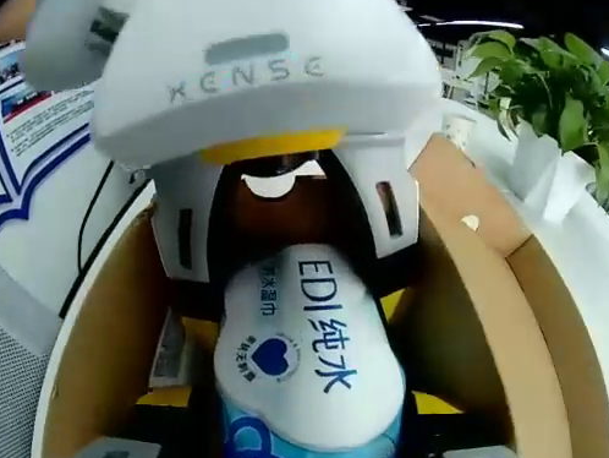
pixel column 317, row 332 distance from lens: 3.7 inches
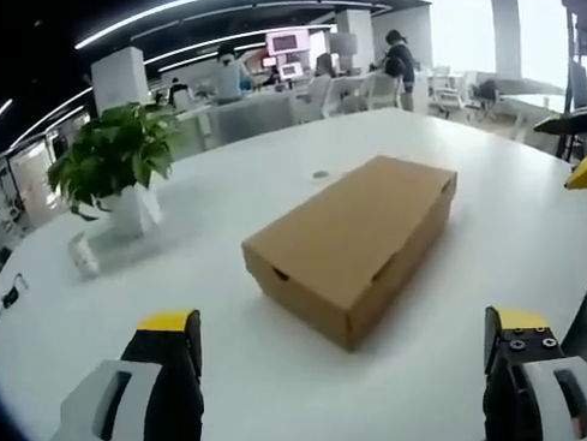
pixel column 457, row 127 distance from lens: 31.2 inches
